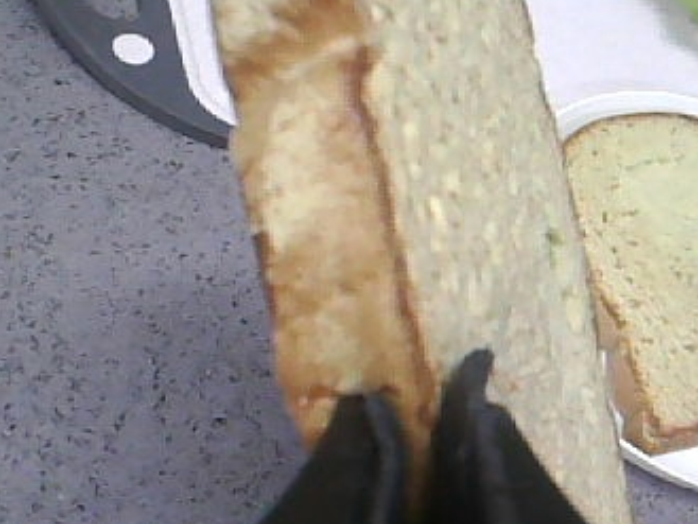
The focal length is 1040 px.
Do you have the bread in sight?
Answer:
yep
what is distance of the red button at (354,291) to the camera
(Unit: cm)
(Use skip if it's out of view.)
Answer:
skip
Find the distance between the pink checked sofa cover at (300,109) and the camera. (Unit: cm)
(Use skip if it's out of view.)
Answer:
skip
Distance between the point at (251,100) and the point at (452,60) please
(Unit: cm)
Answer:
about 3.7 centimeters
